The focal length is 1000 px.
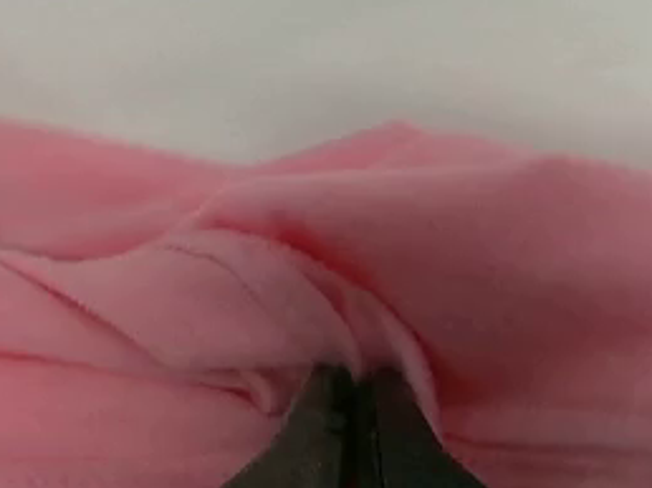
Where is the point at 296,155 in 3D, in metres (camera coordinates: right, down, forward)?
(-0.005, -0.015, 0.164)

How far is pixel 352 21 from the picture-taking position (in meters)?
0.165

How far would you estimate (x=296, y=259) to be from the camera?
0.139 m

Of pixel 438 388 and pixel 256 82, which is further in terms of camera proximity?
pixel 256 82

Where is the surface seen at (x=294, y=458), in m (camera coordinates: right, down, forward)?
(-0.003, 0.023, 0.105)

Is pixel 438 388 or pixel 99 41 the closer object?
pixel 438 388

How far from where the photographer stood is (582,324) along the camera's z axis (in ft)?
0.422

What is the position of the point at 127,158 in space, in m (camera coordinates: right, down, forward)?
(-0.033, -0.014, 0.169)

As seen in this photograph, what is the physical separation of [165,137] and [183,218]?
2.9 centimetres

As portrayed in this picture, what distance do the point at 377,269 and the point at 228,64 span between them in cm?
5.6

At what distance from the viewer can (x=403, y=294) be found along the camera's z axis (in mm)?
134

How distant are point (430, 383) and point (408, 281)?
0.014 meters

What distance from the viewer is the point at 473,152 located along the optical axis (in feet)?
0.509

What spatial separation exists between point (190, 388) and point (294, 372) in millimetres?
16

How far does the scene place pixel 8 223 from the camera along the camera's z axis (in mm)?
162

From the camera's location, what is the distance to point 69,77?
183 millimetres

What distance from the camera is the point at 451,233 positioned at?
0.131 meters

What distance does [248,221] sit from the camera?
14.3 cm

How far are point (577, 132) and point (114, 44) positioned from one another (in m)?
0.084

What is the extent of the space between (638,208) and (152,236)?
0.072m
